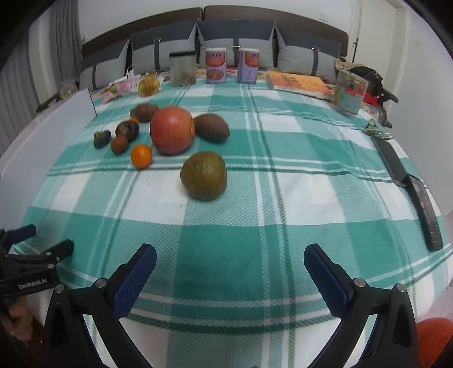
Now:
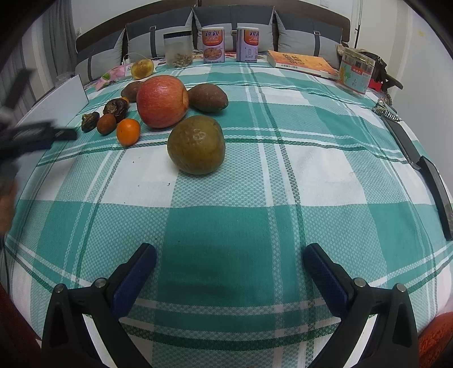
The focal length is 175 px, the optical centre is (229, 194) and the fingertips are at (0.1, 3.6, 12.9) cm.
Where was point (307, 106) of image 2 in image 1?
[300, 132]
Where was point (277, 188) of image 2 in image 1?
[267, 211]
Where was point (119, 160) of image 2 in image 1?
[134, 180]
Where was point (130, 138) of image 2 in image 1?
[144, 162]
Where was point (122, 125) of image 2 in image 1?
[136, 151]
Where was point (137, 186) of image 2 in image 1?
[153, 206]
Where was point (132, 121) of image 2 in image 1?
[145, 147]
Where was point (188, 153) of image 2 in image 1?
[198, 182]
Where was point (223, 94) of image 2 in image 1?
[225, 125]
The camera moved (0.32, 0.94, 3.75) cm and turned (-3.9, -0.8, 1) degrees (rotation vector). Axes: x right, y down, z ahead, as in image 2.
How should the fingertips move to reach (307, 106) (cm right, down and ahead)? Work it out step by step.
Match in image 1: (300, 132)
Lens distortion: too large to triangulate
Estimated depth ≈ 23.2 cm
Right of the camera ≈ 12.6 cm
Down from the camera ≈ -14.1 cm
Offset = (right, down, depth) − fingertips = (12.6, -14.1, 23.2) − (0.1, 3.6, 12.9) = (12.5, -17.7, 10.3) cm
Between the fingers? no
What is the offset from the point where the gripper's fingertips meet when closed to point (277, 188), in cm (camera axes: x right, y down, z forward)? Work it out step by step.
Match in image 1: (267, 211)
Lens distortion: small
With the camera's turn undone = (267, 211) rotated by (3.9, 0.8, -1) degrees = (270, 198)
Disparity in y = 198 − 188 = 10 px
Pixels from centre = 198 − 194 = 4 px
Depth = (focal length × move down − pixels from centre × move ahead) ÷ disparity = (175 × 0.94 − 4 × 3.75) ÷ 10 = (164.5 − 15) ÷ 10 = 149.5 ÷ 10 = 14.9 cm
Right of the camera = (x − centre x) × depth ÷ focal length = (277 − 229) × 14.9 ÷ 175 = 4.1 cm
Down from the camera = (y − centre y) × depth ÷ focal length = (188 − 194) × 14.9 ÷ 175 = -0.5 cm
Offset = (right, down, depth) − fingertips = (4.1, -0.5, 14.9) − (0.1, 3.6, 12.9) = (4.0, -4.1, 2.0) cm
Between the fingers? no
